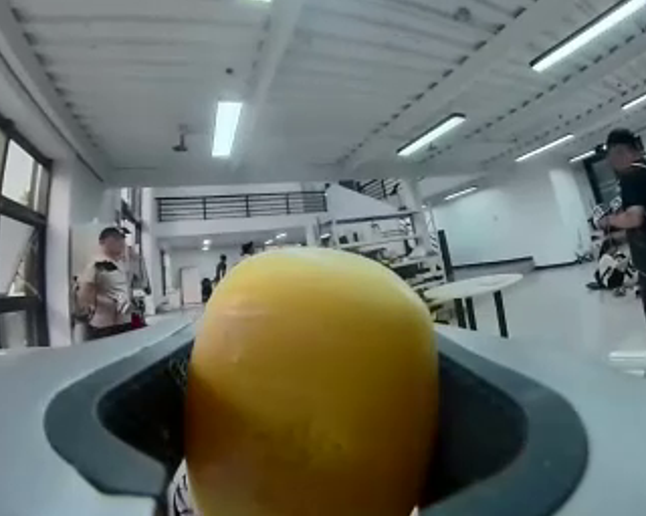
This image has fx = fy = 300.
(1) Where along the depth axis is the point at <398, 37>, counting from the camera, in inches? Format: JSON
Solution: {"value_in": 70.1}
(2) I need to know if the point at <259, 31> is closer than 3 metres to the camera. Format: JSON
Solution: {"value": true}
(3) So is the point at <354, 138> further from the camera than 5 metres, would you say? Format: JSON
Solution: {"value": false}
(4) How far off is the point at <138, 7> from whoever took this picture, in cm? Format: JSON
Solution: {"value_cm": 112.4}
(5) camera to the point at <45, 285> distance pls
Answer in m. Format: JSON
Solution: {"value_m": 2.246}
